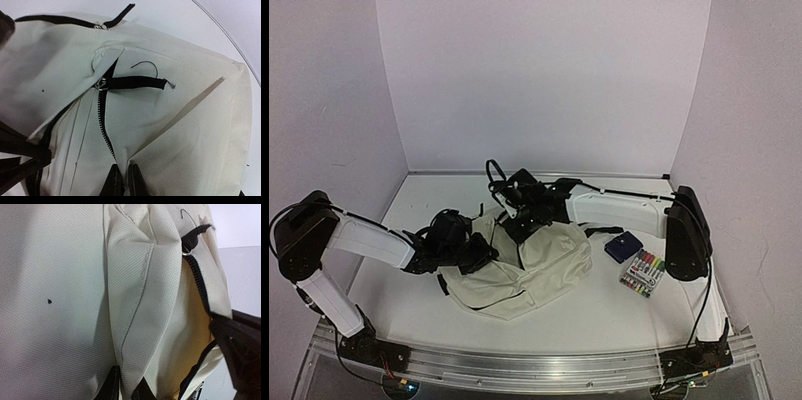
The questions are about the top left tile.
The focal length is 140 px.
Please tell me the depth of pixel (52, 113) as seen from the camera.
5.2 inches
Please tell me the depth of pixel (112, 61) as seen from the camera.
6.4 inches
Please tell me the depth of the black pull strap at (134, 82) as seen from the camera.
6.3 inches
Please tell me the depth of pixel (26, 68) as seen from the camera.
5.7 inches
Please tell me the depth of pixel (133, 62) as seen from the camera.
6.6 inches
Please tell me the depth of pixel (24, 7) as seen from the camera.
8.3 inches
